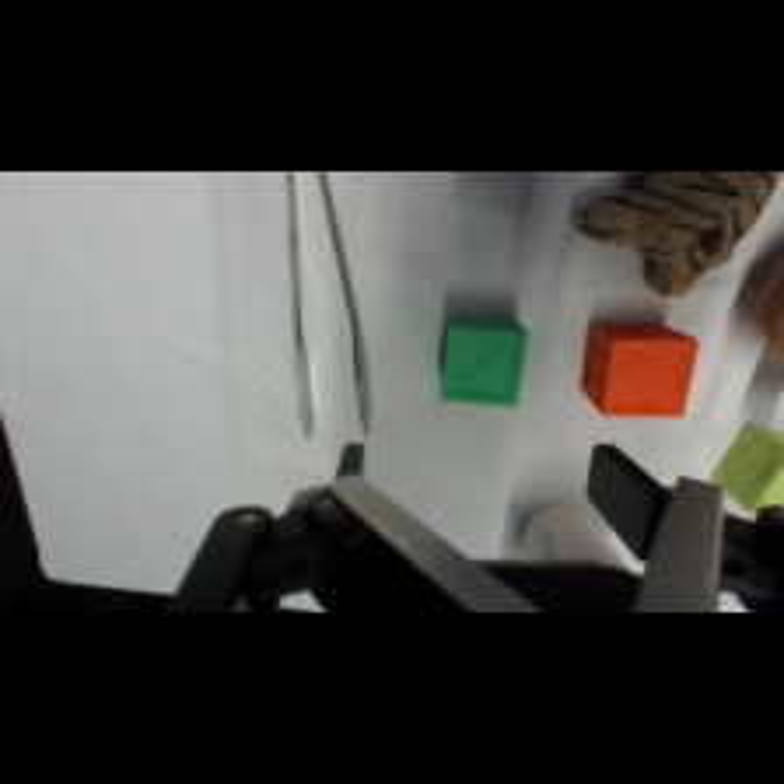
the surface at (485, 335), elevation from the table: 5.0 centimetres
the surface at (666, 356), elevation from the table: 5.1 centimetres
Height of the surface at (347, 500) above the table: 25.8 centimetres
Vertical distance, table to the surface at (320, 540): 26.1 centimetres
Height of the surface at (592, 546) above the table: 5.5 centimetres
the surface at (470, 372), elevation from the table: 5.0 centimetres
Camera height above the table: 34.4 centimetres
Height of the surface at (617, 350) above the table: 5.1 centimetres
